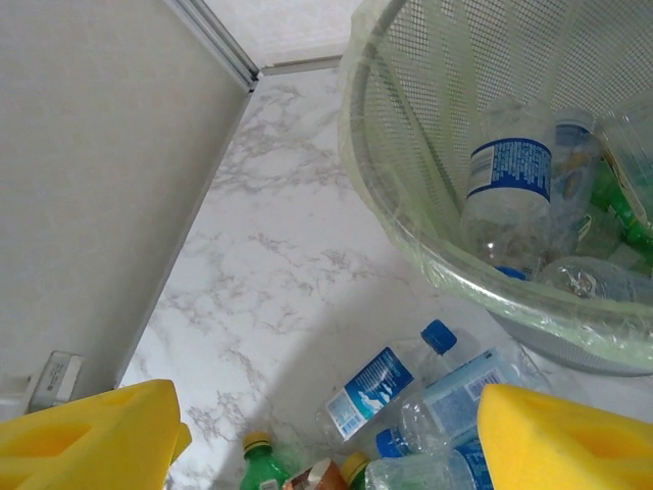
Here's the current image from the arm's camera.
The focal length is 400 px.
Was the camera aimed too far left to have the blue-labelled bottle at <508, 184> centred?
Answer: Yes.
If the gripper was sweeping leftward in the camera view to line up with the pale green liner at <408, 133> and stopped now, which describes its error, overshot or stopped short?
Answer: Overshot.
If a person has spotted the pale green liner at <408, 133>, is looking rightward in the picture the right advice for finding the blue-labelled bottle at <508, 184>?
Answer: Yes.
